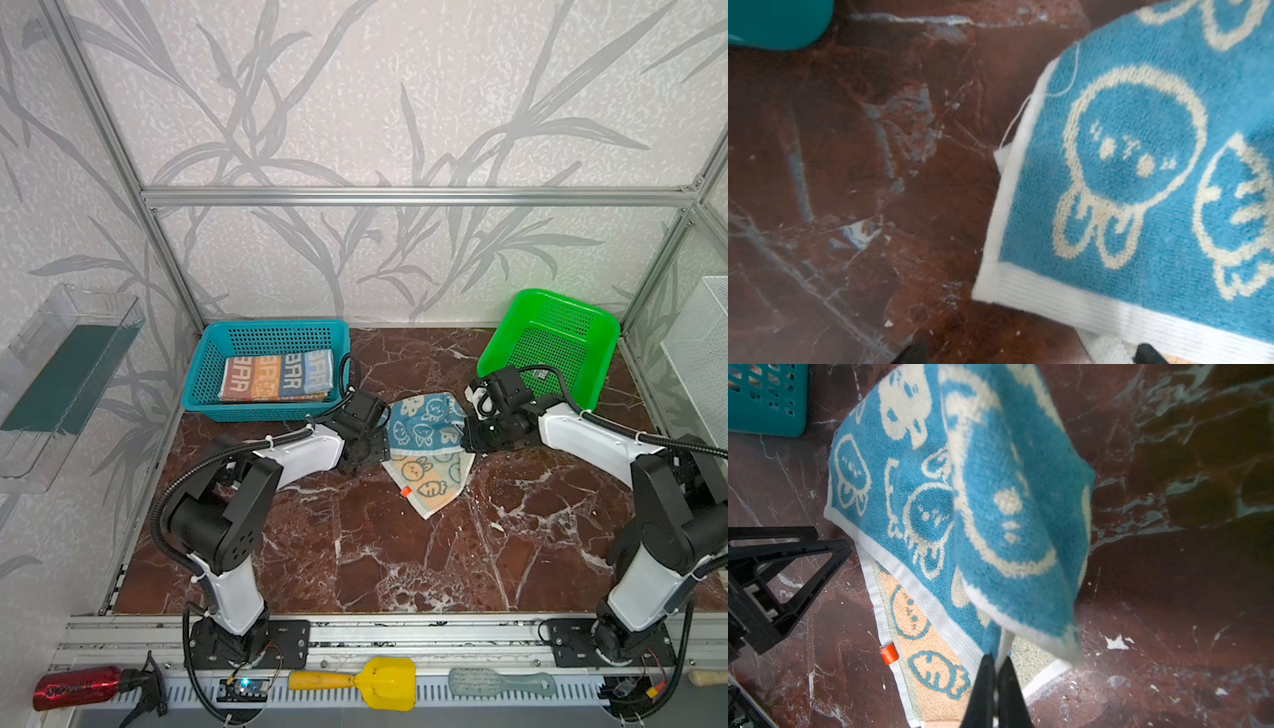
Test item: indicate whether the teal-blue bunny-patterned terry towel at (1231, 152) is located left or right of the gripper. right
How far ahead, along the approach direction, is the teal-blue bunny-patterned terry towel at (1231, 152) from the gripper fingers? 31 mm
